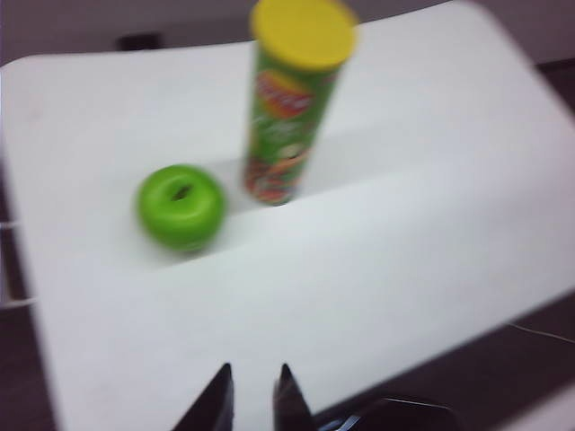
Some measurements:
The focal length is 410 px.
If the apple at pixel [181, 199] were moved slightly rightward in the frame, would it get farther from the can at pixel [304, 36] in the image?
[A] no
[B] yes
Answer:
[A] no
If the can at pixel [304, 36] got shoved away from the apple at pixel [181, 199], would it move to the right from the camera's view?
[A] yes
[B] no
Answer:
[A] yes
